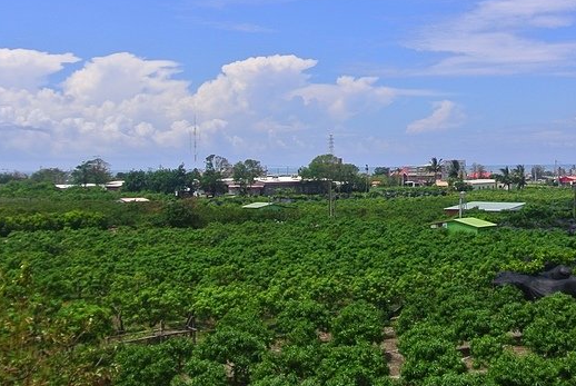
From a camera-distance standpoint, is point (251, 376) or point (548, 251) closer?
point (251, 376)

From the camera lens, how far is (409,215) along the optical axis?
5545 cm

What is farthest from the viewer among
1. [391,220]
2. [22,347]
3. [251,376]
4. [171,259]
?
[391,220]

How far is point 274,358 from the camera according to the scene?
1664 cm

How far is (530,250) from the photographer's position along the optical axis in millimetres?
32165

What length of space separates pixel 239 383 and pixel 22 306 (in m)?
7.19

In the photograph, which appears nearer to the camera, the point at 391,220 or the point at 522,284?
the point at 522,284

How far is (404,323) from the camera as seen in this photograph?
69.7ft

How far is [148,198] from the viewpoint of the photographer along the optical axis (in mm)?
79040

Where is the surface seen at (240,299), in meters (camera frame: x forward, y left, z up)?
(22.81, 1.34, -3.12)

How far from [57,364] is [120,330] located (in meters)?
13.6

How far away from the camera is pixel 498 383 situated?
44.3ft

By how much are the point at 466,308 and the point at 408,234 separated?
823 inches

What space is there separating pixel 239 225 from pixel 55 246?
15.0 m

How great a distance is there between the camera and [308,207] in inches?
2665

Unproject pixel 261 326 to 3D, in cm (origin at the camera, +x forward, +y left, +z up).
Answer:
(1973, 62, -338)

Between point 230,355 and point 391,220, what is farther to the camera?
point 391,220

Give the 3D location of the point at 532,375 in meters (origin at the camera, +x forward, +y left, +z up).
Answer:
(13.55, -4.41, -3.30)

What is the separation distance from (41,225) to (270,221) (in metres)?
15.1

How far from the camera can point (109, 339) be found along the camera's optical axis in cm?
2117

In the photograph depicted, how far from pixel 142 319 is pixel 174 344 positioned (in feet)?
19.1

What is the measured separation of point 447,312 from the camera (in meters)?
21.5

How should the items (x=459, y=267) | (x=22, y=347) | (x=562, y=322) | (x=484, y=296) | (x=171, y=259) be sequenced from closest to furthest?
(x=22, y=347) < (x=562, y=322) < (x=484, y=296) < (x=459, y=267) < (x=171, y=259)
